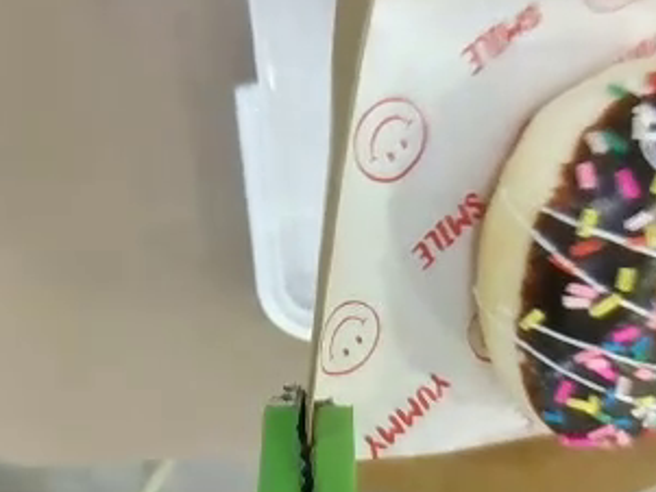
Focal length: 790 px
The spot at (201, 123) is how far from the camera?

0.52m.

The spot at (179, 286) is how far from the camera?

0.56m.

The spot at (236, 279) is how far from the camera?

0.56m.

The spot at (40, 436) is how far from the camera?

0.59m.

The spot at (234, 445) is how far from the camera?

0.61m.

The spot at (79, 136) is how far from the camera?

0.51m.

